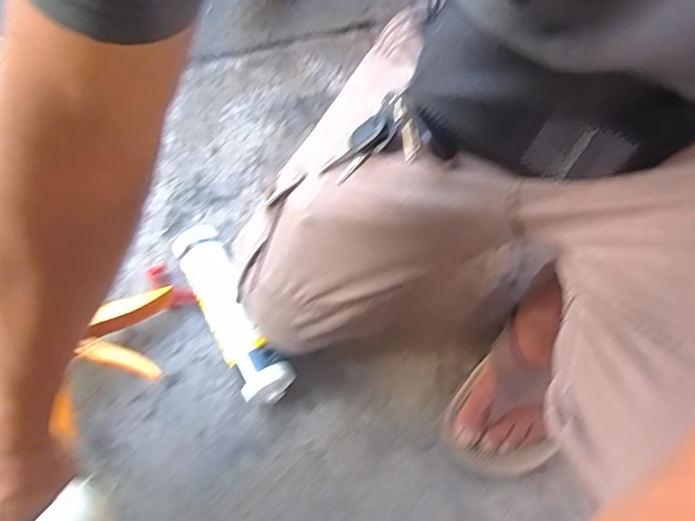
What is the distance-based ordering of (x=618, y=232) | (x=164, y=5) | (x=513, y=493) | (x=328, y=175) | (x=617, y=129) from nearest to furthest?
(x=164, y=5) → (x=618, y=232) → (x=617, y=129) → (x=328, y=175) → (x=513, y=493)

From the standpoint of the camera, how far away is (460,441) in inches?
21.13

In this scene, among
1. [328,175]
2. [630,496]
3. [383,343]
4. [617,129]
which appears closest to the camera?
[630,496]

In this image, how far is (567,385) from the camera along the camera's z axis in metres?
0.266

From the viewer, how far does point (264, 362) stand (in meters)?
0.544

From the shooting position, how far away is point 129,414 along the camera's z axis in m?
0.564

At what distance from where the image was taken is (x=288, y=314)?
0.497 m

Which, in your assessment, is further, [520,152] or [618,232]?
[520,152]

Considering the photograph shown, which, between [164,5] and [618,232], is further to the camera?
[618,232]

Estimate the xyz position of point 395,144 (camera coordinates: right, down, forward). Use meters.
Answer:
(0.038, -0.094, 0.419)

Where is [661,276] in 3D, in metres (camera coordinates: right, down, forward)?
(0.151, 0.008, 0.251)

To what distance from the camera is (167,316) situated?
62.7 centimetres

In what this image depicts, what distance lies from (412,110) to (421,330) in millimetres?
306

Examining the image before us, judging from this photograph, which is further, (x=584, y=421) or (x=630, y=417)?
(x=584, y=421)

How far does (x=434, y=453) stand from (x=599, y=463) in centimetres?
35.4

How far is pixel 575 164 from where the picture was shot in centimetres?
34.3

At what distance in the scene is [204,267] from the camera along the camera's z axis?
0.617 metres

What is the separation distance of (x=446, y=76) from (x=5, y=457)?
40.4 centimetres

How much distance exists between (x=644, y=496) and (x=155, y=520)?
0.494 meters

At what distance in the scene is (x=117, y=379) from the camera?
58.0 centimetres

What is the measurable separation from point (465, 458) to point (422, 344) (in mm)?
134

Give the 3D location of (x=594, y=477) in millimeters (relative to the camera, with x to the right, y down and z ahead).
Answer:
(102, 90, 215)

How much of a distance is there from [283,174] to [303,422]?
0.267 m
